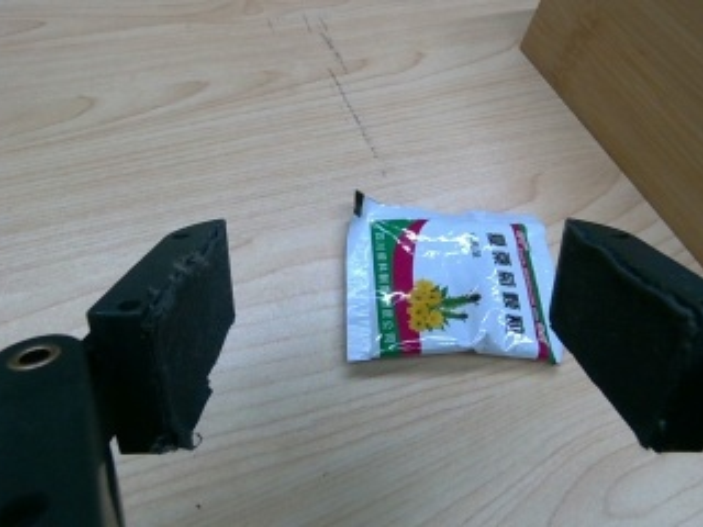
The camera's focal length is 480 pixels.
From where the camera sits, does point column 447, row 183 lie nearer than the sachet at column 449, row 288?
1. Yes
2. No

2.

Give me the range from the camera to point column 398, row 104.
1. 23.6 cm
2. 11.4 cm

1.

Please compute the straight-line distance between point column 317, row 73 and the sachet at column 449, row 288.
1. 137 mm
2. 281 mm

1.

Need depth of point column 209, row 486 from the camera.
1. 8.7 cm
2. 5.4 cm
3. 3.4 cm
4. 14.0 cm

4.

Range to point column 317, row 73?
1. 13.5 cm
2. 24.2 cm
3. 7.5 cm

2.

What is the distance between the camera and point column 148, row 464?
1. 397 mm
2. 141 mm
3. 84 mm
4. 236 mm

2.

